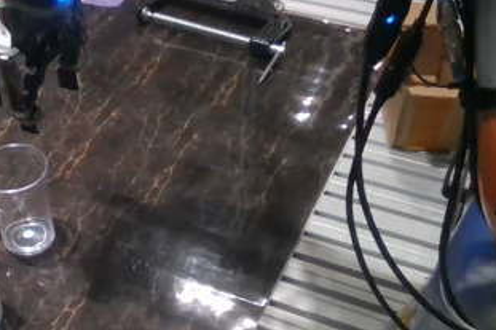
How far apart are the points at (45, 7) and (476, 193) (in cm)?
42.9
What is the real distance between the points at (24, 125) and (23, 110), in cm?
2.0
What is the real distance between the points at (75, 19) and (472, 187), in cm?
46.9
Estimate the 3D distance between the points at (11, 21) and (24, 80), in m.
0.065
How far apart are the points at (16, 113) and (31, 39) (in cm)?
8.5
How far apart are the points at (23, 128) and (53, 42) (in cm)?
9.7
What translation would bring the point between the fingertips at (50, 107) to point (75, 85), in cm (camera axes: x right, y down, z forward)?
2.7, -3.0, 1.7
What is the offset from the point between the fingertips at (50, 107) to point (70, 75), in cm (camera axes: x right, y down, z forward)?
2.3, -3.9, 1.0
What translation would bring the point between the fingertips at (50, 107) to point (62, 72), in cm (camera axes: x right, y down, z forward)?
1.3, -4.3, 1.3
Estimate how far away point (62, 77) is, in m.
0.856
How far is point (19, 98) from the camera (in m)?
0.752
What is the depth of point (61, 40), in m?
0.776
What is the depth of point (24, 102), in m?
0.769
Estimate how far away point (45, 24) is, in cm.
72.3
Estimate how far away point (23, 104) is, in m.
0.771
